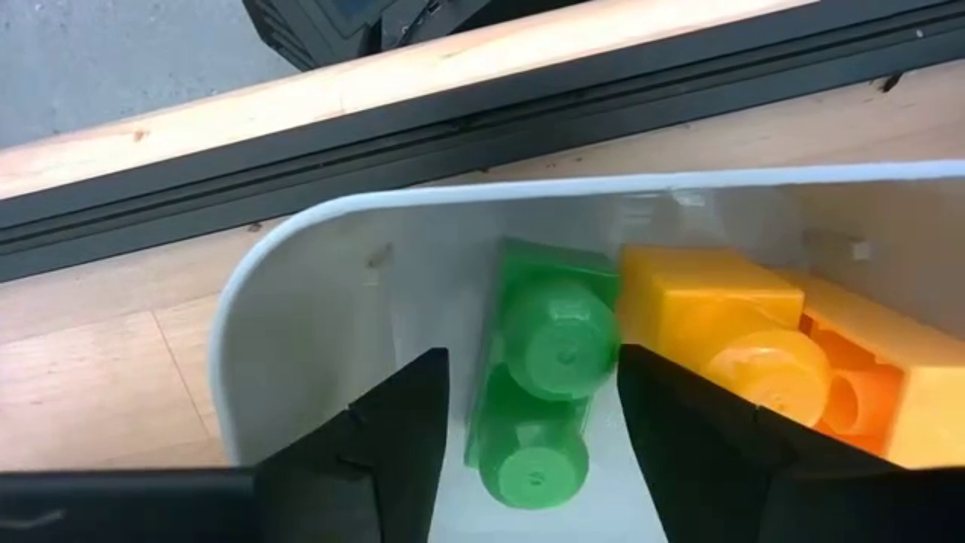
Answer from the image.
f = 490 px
If the green block at pixel (542, 395) were shoved straight away from the yellow block at pixel (722, 332), which way would it slide in the camera's view, right or left?
Answer: Left
Which direction, right or left as seen in the image, should the green block at pixel (542, 395) be nudged to get it farther from the yellow block at pixel (722, 332)?
Answer: Left
